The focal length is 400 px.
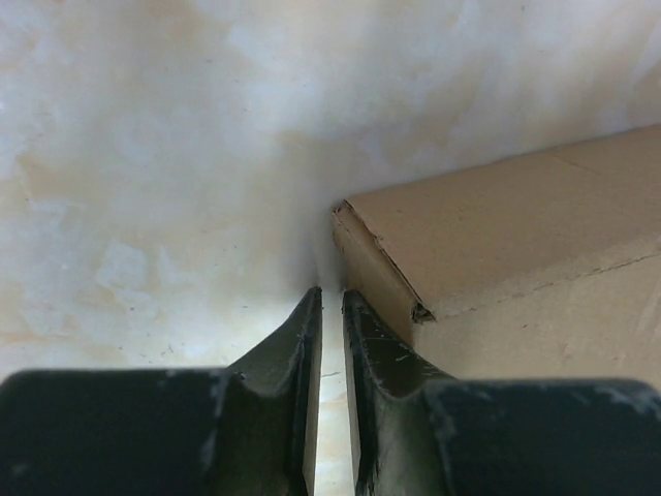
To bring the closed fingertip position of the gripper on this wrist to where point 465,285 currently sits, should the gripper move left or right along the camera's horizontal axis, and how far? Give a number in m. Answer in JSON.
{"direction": "right", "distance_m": 0.031}

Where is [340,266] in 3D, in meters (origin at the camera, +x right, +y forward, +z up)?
(0.002, 0.148, -0.006)

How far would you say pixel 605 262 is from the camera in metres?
0.104

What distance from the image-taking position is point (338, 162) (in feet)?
0.418

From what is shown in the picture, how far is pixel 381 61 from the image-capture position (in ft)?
0.378

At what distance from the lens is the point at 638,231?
0.348ft

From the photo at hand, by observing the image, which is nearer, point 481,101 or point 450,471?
point 450,471

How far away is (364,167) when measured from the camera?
13.1 centimetres

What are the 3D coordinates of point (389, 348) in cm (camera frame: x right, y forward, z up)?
(1.2, 9.2, -2.3)

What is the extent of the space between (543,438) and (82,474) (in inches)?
1.36

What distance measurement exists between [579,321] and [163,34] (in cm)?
13.6

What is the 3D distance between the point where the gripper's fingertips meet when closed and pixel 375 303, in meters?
0.027

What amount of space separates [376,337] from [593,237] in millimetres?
64

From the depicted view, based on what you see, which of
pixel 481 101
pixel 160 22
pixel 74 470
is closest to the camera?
pixel 74 470

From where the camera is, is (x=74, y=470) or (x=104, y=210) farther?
(x=104, y=210)

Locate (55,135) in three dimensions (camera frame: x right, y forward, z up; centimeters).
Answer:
(-7.3, 10.3, 2.9)

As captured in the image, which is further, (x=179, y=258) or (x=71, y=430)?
(x=179, y=258)

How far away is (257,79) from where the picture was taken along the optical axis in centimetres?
10.9

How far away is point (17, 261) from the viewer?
0.384ft

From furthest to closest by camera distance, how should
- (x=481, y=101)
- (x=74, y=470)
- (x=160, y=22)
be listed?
(x=481, y=101) → (x=160, y=22) → (x=74, y=470)

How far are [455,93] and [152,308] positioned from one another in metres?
0.122

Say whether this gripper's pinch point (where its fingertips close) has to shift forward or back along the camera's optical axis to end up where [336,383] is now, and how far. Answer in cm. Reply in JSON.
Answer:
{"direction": "forward", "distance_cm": 3.0}

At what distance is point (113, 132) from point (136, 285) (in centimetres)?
4.9

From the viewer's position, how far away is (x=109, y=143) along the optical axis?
108 mm

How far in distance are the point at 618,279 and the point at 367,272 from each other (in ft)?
0.226

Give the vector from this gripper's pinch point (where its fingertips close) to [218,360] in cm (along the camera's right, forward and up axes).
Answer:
(-4.6, 0.6, -2.4)

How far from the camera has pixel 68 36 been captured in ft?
0.309
